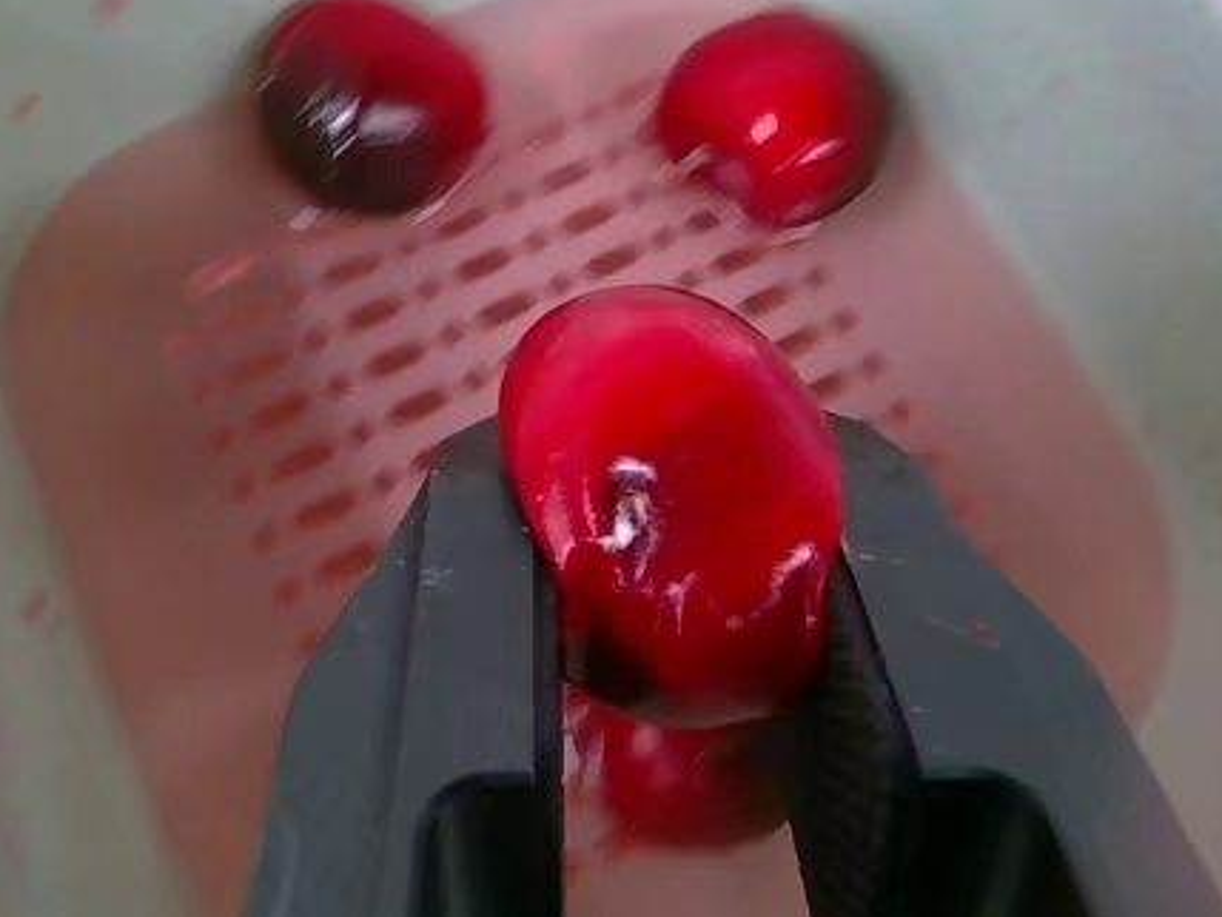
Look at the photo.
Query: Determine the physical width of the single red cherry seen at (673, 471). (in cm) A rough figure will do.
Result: I'd put it at 2 cm.
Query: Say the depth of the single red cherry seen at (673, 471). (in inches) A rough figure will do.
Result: I'd estimate 3 in.
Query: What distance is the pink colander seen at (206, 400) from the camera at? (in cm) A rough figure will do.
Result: I'd estimate 15 cm.
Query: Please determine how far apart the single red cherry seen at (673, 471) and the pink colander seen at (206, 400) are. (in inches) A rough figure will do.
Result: About 4 in apart.
